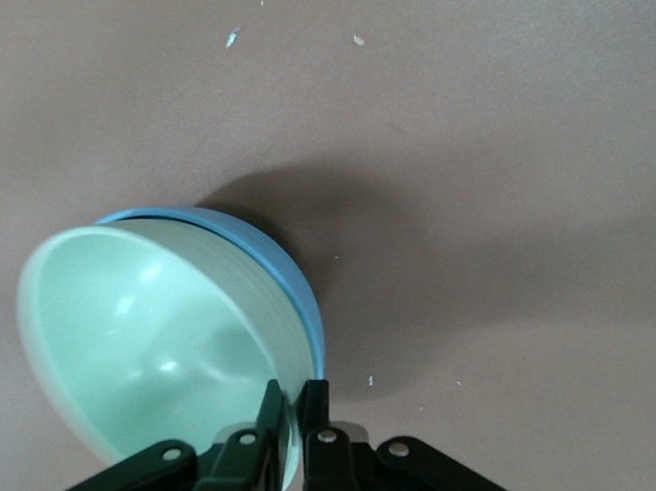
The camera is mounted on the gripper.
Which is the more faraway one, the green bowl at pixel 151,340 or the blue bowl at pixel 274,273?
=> the green bowl
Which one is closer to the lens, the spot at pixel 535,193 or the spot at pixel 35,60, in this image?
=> the spot at pixel 535,193
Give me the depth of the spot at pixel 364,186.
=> about 196 mm
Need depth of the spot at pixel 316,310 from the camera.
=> about 196 mm
